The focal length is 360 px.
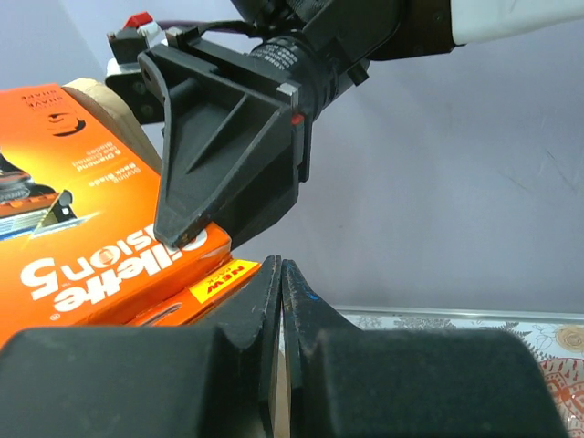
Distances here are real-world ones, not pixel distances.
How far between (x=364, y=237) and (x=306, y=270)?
0.491 feet

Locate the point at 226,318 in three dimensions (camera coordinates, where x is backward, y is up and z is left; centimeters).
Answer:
(-8.4, -2.2, 1.4)

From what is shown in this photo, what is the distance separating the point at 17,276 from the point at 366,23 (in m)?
0.19

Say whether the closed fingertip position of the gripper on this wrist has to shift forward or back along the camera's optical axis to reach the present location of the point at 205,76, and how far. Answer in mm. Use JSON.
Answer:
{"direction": "forward", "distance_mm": 29}

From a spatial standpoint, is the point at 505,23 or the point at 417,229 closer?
the point at 505,23

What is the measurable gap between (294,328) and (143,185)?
0.12 metres

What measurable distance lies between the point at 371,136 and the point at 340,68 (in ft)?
0.87

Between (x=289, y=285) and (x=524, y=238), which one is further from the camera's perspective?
(x=524, y=238)

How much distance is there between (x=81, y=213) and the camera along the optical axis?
147mm

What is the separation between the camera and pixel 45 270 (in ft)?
0.41

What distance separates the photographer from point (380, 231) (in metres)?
0.55

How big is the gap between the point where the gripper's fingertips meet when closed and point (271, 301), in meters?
0.05

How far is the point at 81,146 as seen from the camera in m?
0.18

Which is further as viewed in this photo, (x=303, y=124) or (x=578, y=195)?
(x=578, y=195)

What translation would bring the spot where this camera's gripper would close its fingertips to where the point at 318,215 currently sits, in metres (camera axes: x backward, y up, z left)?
(-0.433, 0.029, -0.055)

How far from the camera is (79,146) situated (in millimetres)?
178

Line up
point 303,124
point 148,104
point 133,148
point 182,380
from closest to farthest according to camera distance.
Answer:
point 182,380, point 303,124, point 133,148, point 148,104

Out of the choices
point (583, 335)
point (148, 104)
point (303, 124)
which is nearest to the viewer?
point (303, 124)

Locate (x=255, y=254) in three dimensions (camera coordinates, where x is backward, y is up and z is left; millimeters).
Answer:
(-703, -62, 56)

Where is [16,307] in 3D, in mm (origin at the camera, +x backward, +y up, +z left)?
(-114, -27, 86)

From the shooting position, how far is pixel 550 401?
0.03 meters

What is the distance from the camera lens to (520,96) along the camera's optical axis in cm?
37.3

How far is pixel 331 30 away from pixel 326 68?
25mm

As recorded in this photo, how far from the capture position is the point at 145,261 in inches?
5.18

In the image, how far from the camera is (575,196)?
1.355 feet

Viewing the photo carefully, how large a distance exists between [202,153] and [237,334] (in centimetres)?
10.8

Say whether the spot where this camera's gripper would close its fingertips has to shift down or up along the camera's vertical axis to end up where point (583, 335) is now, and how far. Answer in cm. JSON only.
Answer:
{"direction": "down", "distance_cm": 12.4}
